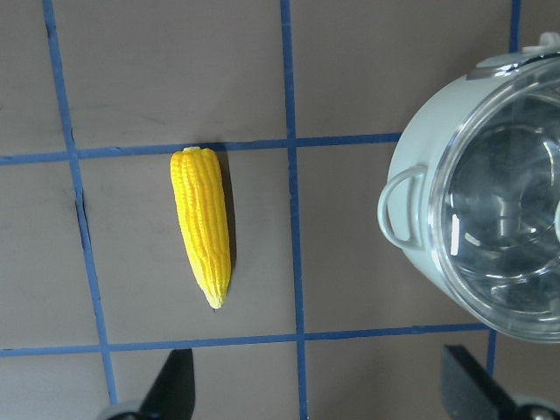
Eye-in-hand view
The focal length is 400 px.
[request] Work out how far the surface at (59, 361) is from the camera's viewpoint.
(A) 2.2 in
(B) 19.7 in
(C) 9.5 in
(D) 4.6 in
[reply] B
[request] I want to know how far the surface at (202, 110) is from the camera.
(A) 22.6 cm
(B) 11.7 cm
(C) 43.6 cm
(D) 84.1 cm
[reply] C
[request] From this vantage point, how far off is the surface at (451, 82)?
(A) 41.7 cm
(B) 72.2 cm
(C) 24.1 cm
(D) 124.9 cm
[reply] A
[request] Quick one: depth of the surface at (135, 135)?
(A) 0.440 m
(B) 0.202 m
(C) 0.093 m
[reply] A
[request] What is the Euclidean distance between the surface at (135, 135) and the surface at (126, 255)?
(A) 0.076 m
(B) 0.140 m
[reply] B
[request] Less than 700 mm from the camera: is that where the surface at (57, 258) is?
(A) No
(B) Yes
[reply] B
